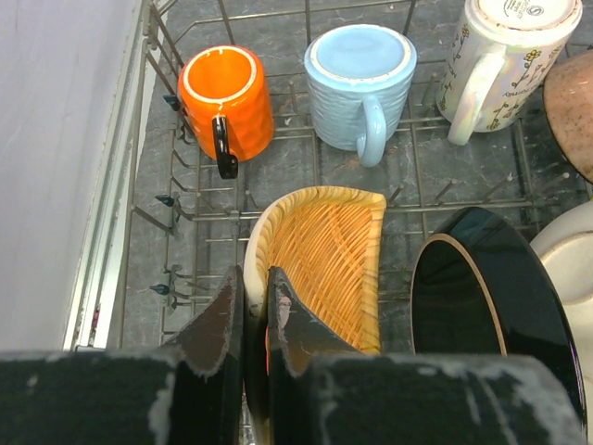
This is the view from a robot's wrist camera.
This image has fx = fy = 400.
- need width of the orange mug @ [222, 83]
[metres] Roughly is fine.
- 0.08 metres.
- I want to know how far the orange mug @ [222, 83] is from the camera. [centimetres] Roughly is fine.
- 38 centimetres.
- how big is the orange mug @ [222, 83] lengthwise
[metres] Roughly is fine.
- 0.11 metres.
